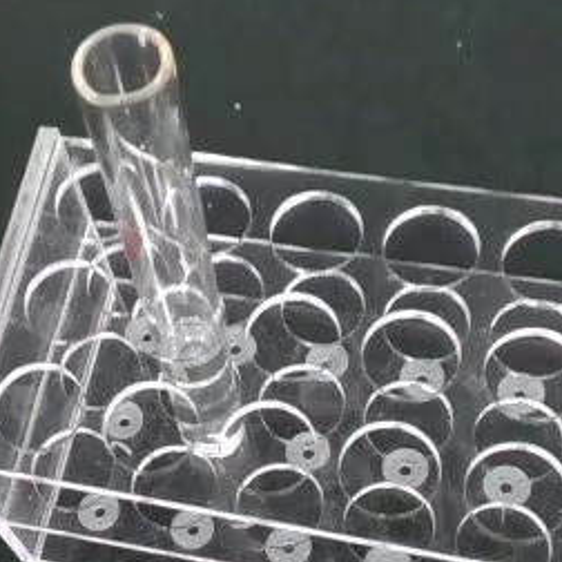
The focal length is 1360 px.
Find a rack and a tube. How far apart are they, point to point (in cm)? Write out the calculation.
Rack: at (444, 498), depth ≈ 32.8 cm
Tube: at (159, 230), depth ≈ 24.8 cm
Offset across the image ≈ 8.8 cm
Depth offset = 32.8 - 24.8 = 8.0 cm
Straight-line distance = √(offset across the image² + depth offset²) = √(8.8² + 8.0²) = 11.9 cm
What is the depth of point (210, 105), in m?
0.389
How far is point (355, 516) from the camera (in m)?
0.330
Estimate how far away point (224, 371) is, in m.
0.301
